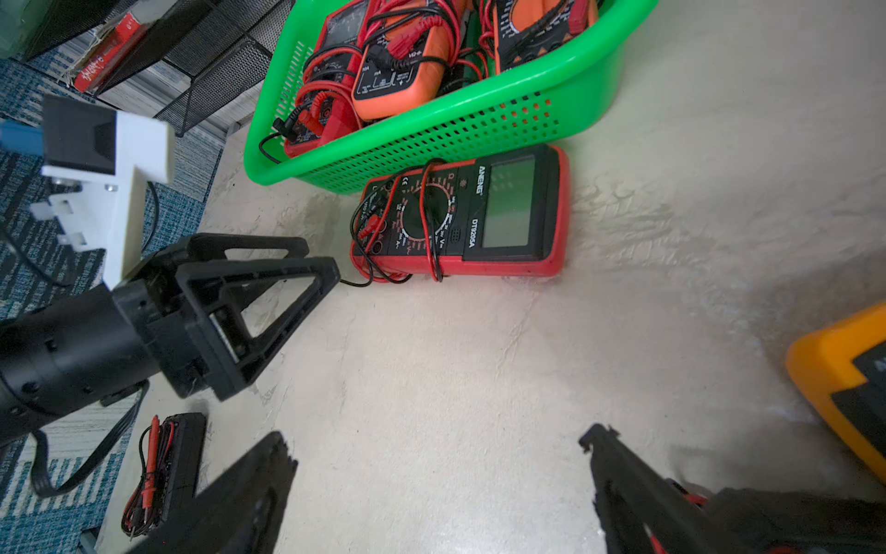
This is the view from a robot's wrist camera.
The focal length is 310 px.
[INFO] left or right from the fingertips to the orange-cased multimeter at column 416, row 27: Left
[INFO] the red multimeter at column 324, row 118 along-axis offset from the jaw tips: 25.8 cm
[INFO] the red multimeter at column 324, row 118 lateral side relative to the gripper: Left
[INFO] gripper lateral delta to the green basket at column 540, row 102: Right by 6.3 cm
[INFO] TCP correction for the red-cased multimeter at column 496, row 201: Right by 4.1 cm; up by 3.2 cm
[INFO] gripper approach distance the green basket: 16.0 cm
[INFO] the red-cased multimeter at column 496, row 201 axial distance ahead of gripper: 16.1 cm
